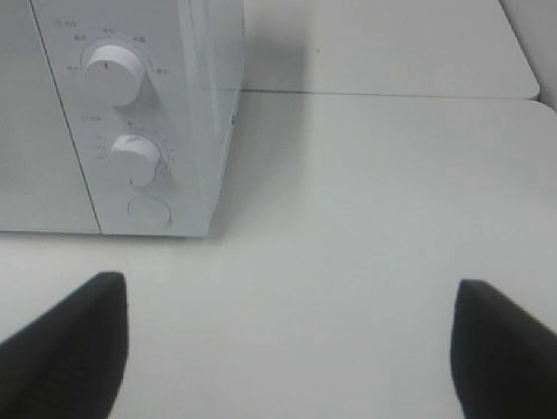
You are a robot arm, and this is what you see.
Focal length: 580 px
Question: Estimate the distance that separates the point at (x=12, y=31) and the point at (x=116, y=76).
A. 4.0 centimeters B. 7.1 centimeters
Answer: B.

Question: I'm trying to figure out if the point at (x=116, y=76) or the point at (x=459, y=86) is closer to the camera. Which?
A. the point at (x=459, y=86) B. the point at (x=116, y=76)
Answer: B.

Question: What distance separates the point at (x=203, y=339) from the camera?
A. 44.6 centimeters B. 21.5 centimeters
Answer: A.

Question: how far behind the point at (x=12, y=31), depth-wise, is the point at (x=231, y=201)?
A. 37.8 centimeters B. 25.7 centimeters C. 17.5 centimeters D. 11.9 centimeters
Answer: C.

Question: Checking: how far is the point at (x=77, y=301) from my camera right now?
A. 14.6 centimeters B. 10.3 centimeters
Answer: B.

Question: How much distance separates the camera from the point at (x=298, y=319)?
A. 21.8 centimeters B. 45.6 centimeters
Answer: B.

